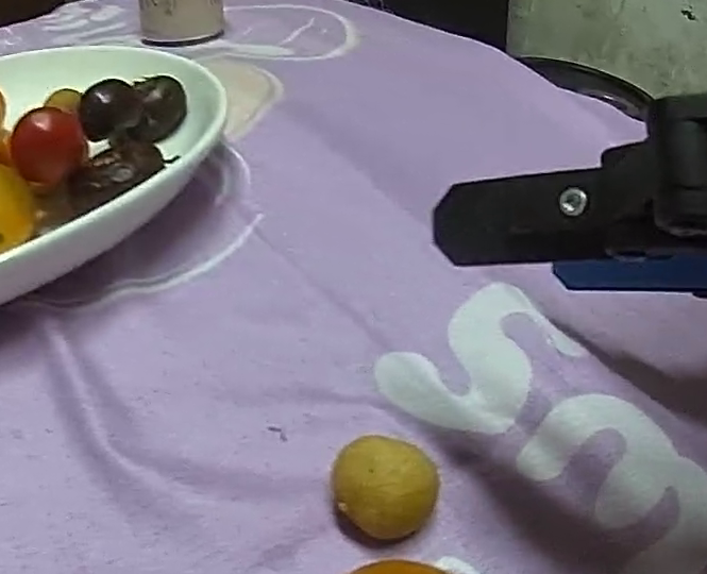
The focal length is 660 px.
The distance from the camera to the spot at (315, 497) is 0.161 m.
The camera is separated from the spot at (195, 136) by 0.283 m.
As for the spot at (535, 221) and the spot at (279, 31), the farther away is the spot at (279, 31).
Ranking the spot at (166, 136) and the spot at (646, 61) by depth, the farther comes out as the spot at (646, 61).
As the crow flies, the spot at (166, 136) to the spot at (279, 31) is 0.211 m.
The spot at (116, 154) lies at roughly 0.246 m from the camera.
